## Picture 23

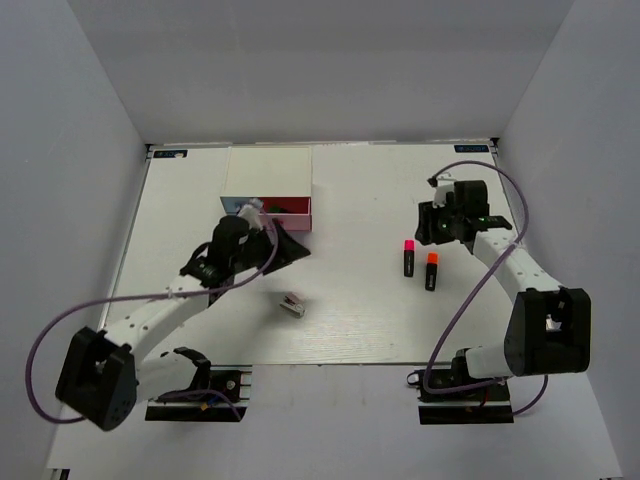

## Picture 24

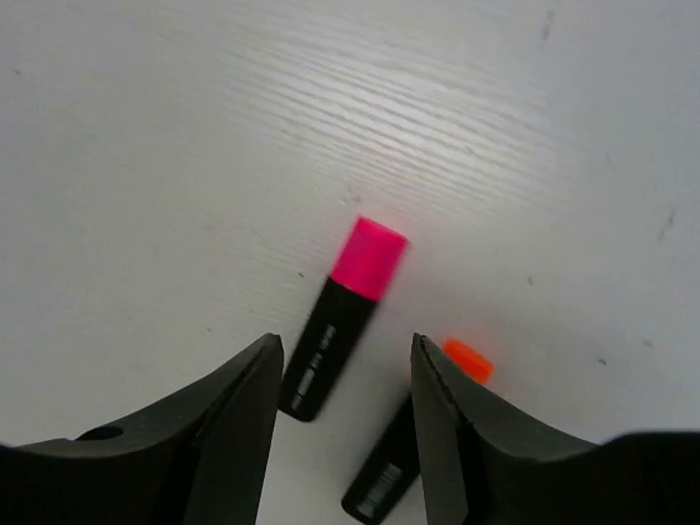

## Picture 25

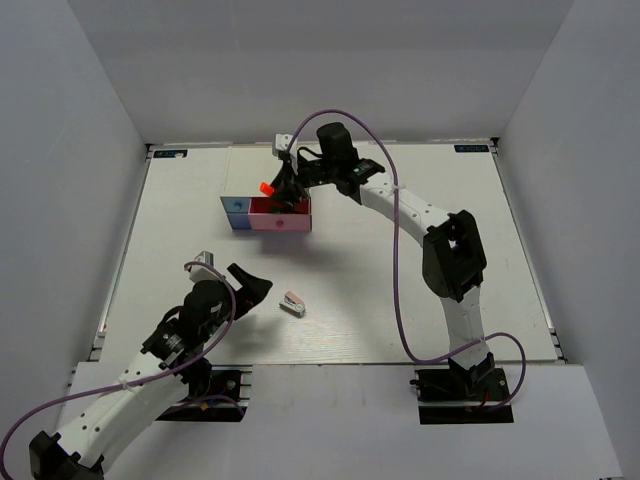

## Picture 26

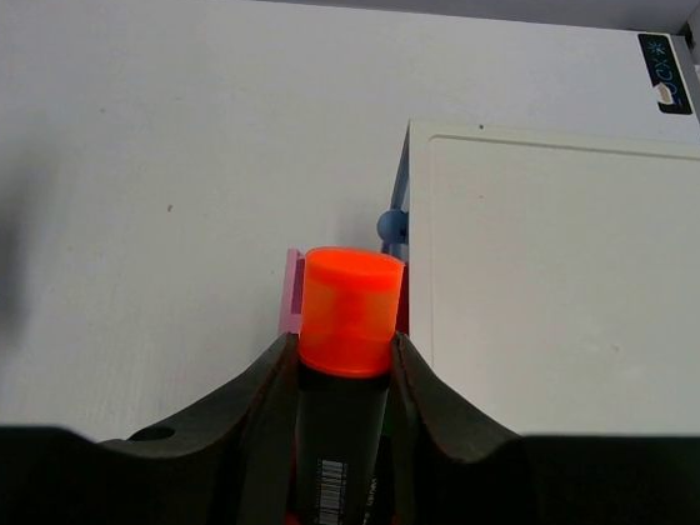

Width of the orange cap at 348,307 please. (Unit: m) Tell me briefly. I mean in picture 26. 0.025 m or so.
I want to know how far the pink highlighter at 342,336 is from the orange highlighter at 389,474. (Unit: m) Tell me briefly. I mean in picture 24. Around 0.073 m, point to point.
